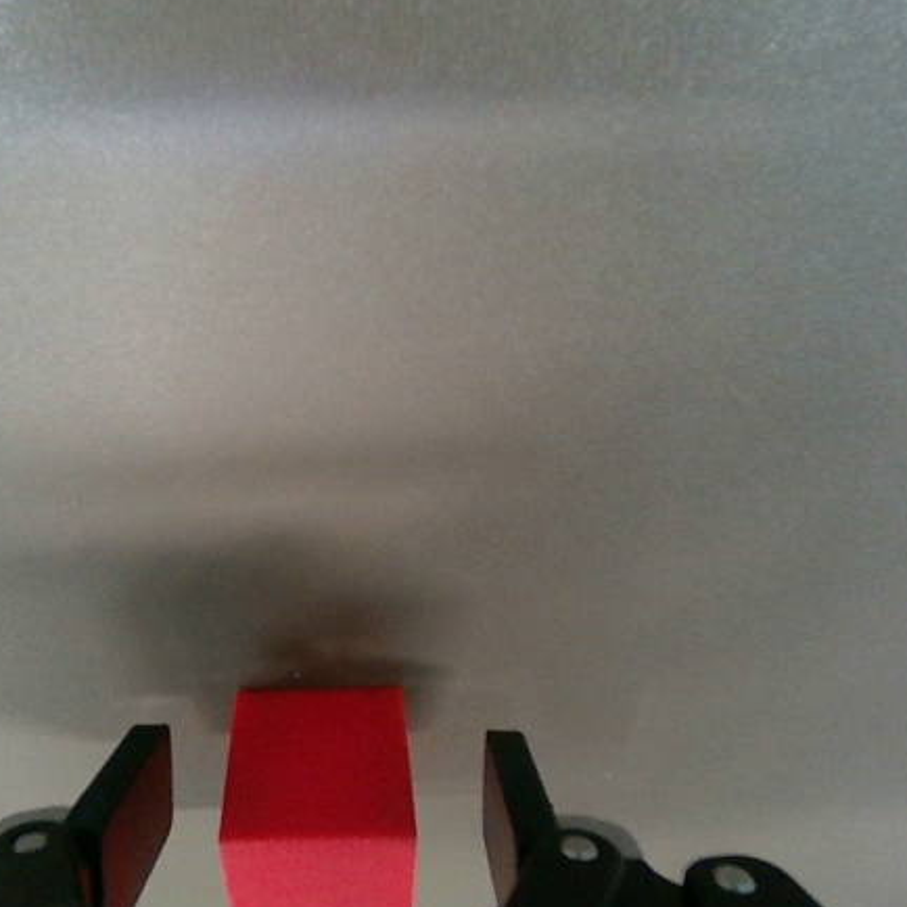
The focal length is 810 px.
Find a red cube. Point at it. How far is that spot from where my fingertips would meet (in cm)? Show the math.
Where the fingertips would meet: pixel (325, 800), depth ~ 16.4 cm
Red cube: pixel (320, 841), depth ~ 14.2 cm
Ahead = object depth - fingertip depth = 14.2 - 16.4 = -2.2 cm
Right of the fingertips ~ 0.1 cm
Down from the fingertips ~ -0.1 cm
Distance = sqrt(ahead**2 + right**2 + down**2) = sqrt((-2.2)**2 + 0.1**2 + (-0.1)**2) = 2.2 cm
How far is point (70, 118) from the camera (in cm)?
10.4
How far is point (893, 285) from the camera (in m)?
0.121
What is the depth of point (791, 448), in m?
0.137
